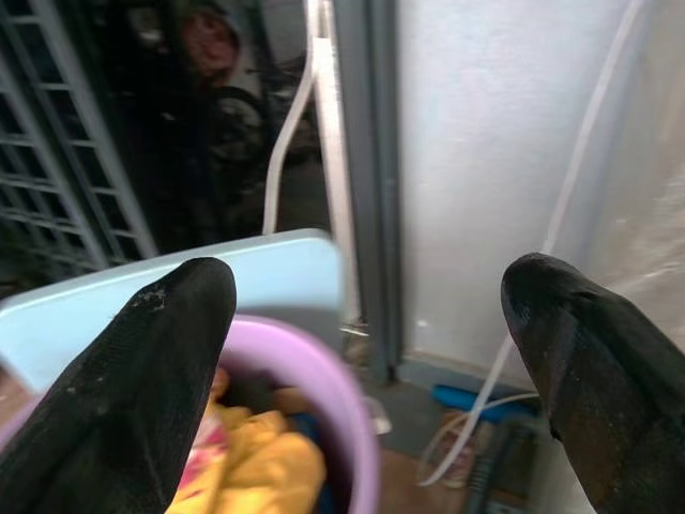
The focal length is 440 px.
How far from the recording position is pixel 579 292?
77 millimetres

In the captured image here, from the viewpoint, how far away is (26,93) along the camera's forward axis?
0.91 metres

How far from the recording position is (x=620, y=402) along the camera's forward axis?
64 mm

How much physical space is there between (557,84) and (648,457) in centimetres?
64.4

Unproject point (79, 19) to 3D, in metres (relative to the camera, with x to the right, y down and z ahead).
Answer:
(-0.523, -0.465, 0.847)

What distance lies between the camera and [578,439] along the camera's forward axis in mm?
76

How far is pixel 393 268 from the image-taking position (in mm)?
876

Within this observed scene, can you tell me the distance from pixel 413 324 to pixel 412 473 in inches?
11.97

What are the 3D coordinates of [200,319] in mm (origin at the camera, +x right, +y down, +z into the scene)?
(-27, 12, 81)

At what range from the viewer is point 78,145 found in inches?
38.25

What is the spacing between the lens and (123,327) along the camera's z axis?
6.8 cm

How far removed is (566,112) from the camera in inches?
23.76

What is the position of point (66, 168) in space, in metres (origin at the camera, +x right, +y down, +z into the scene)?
(-0.654, -0.206, 1.011)

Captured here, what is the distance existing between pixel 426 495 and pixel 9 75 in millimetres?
1182

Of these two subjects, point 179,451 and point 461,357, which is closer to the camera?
point 179,451

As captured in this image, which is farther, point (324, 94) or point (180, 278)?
point (324, 94)

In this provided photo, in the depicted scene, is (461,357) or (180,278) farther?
(461,357)

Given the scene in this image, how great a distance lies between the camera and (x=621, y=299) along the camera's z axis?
0.244 ft

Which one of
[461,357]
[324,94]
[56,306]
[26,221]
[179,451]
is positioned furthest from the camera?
[26,221]

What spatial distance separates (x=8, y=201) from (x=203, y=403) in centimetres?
143.7

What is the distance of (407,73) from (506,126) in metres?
0.18

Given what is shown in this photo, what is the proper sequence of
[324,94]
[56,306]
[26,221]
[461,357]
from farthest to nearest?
[26,221], [461,357], [324,94], [56,306]
